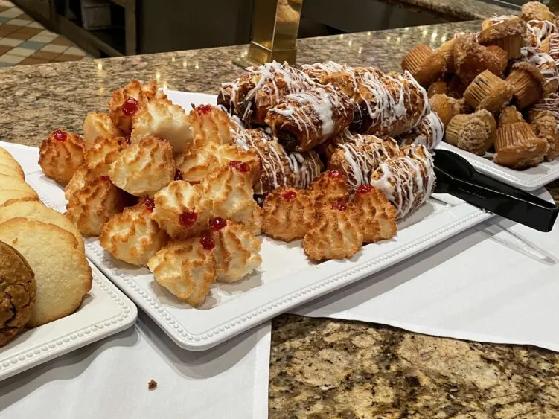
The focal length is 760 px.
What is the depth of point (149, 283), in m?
0.59
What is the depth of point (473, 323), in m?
0.61
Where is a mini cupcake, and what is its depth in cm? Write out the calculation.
Location: (472, 131)
Edges: (445, 137), (496, 127)
Apparent size = √((496 − 445)² + (137 − 127)²) = 52 px
Actual size ≈ 5.6 cm
Depth = focal length × actual size / apparent size = 760 × 5.6 / 52 = 81.8 cm
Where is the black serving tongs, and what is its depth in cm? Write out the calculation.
Location: (491, 193)
Edges: (435, 164), (554, 223)
Apparent size = √((554 − 435)² + (223 − 164)²) = 133 px
Actual size ≈ 12.6 cm
Depth = focal length × actual size / apparent size = 760 × 12.6 / 133 = 72.0 cm
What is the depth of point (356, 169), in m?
0.70
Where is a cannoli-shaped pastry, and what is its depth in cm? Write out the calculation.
Location: (310, 117)
Edges: (272, 129), (352, 102)
Apparent size = √((352 − 272)² + (129 − 102)²) = 84 px
Actual size ≈ 7.6 cm
Depth = focal length × actual size / apparent size = 760 × 7.6 / 84 = 68.8 cm
